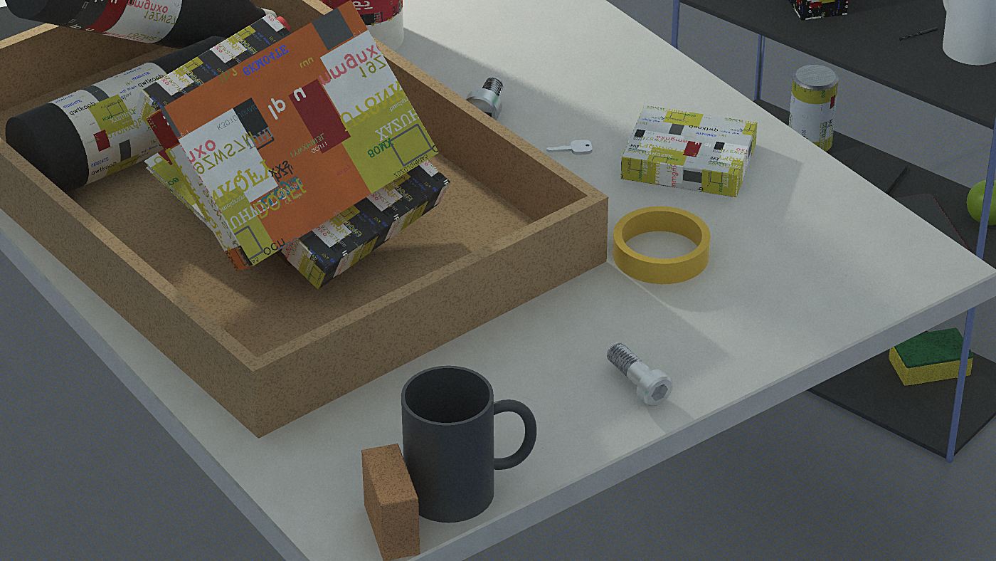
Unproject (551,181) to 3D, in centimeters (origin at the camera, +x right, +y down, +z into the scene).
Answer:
(5.0, -9.4, 229.9)

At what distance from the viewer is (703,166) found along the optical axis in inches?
93.65

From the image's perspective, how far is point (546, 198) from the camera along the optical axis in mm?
2318

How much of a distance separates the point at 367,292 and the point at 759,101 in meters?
1.562

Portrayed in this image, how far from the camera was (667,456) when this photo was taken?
212.0 centimetres

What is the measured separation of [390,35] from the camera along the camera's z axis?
8.483ft

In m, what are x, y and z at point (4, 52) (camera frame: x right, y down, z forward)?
(-0.502, -0.232, 2.472)

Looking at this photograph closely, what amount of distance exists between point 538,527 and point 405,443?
1.410 metres

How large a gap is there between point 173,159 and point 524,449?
446mm

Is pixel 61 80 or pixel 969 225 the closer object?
pixel 61 80

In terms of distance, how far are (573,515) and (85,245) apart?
1311mm

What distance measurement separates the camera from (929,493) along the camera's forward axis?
11.273 feet

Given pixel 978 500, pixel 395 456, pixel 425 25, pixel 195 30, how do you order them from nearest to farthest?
pixel 395 456, pixel 195 30, pixel 425 25, pixel 978 500

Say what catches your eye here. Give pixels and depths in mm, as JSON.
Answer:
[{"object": "box", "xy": [292, 136], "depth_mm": 2212}, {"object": "bottle", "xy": [146, 18], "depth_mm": 2411}]

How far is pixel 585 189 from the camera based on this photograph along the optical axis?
226.6 cm

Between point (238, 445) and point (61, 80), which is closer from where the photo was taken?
point (238, 445)

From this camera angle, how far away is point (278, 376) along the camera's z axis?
208.1cm

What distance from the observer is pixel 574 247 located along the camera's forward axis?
7.416 ft
